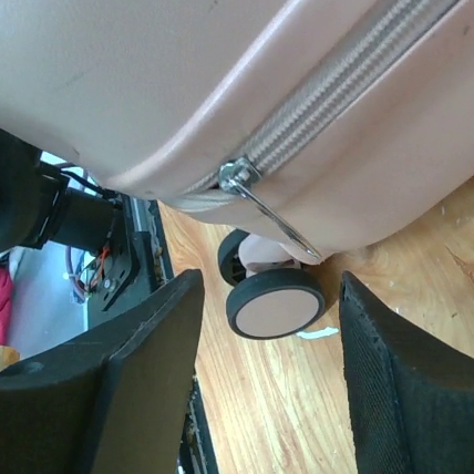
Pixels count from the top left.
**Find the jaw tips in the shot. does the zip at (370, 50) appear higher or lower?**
higher

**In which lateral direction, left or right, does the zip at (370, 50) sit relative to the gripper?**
right

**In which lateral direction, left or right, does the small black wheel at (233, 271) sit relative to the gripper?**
left

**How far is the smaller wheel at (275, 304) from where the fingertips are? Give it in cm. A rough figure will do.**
10 cm

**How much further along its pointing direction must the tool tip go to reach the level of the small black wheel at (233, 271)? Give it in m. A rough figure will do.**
0.07 m

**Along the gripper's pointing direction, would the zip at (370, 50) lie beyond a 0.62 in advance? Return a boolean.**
true

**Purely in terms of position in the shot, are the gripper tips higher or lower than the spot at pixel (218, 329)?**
higher

